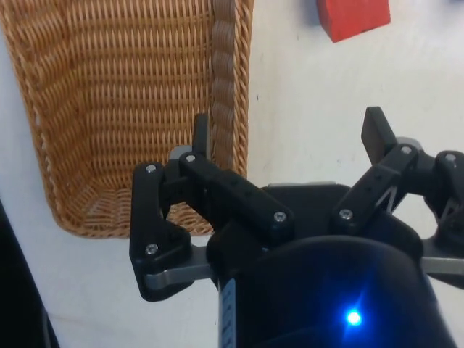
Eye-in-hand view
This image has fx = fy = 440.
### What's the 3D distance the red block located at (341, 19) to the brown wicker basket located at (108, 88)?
around 21.7 cm

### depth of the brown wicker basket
around 41.7 cm

